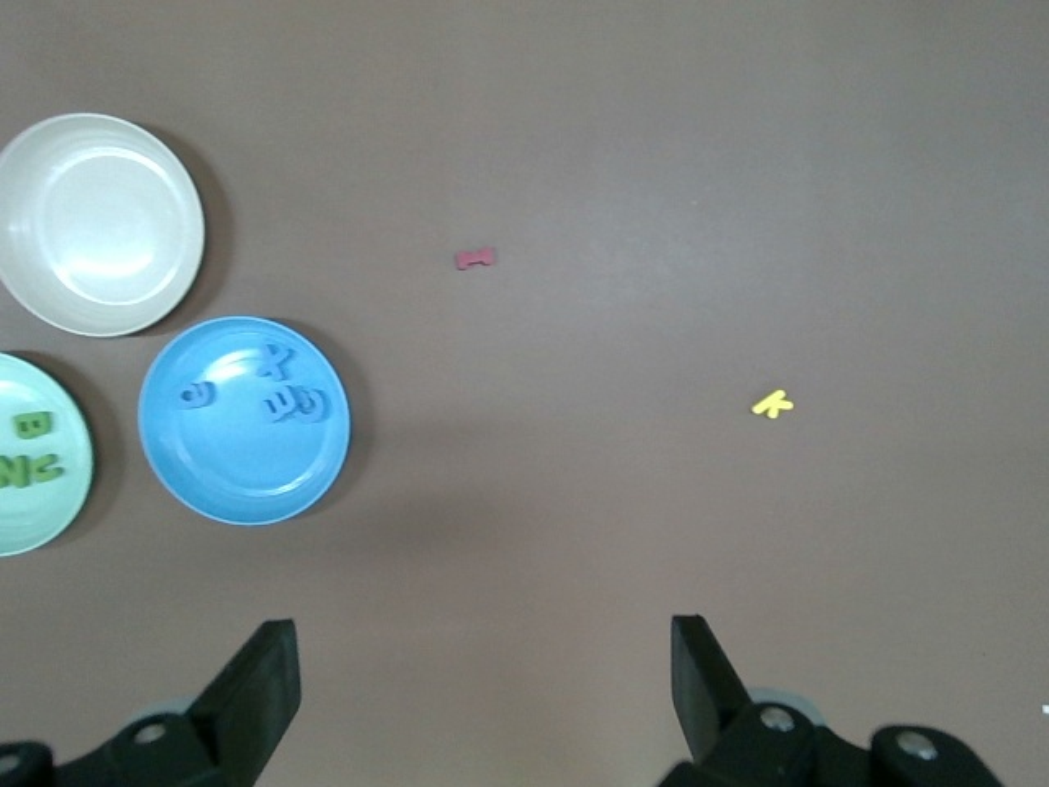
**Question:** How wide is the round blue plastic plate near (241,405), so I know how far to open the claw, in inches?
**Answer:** 7.8

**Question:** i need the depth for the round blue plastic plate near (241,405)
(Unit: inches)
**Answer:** 23.9

